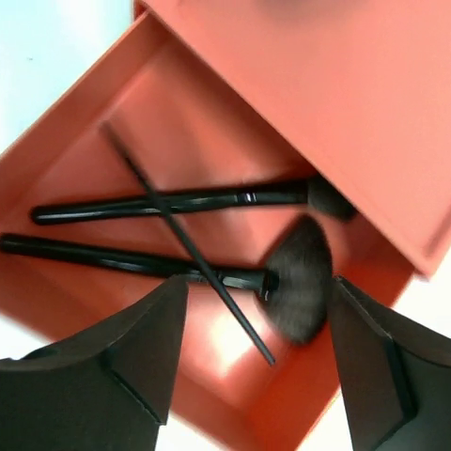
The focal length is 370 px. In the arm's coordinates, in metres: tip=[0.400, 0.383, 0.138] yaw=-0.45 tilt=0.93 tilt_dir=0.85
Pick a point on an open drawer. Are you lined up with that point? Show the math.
Open drawer: at (181, 141)
Where the gripper would land if lowered straight down: (217, 270)
Gap right in the picture ~ -0.020 m
Gap up in the picture ~ 0.075 m
Picture right, in the arm's axes = (cos(yaw), sin(yaw)) = (cos(-0.45), sin(-0.45)) = (0.900, -0.435)
Picture up, in the arm's axes = (-sin(yaw), cos(yaw)) = (0.435, 0.900)
Move = gap right * picture right + gap up * picture up = -0.020 * (0.900, -0.435) + 0.075 * (0.435, 0.900) = (0.015, 0.076) m
Goal = tip + move = (0.400, 0.383) + (0.015, 0.076) = (0.415, 0.459) m
Distance to move = sqrt(0.015**2 + 0.076**2) = 0.077 m
Lined up (within 0.02 m)? 0.077 >= 0.02, so no
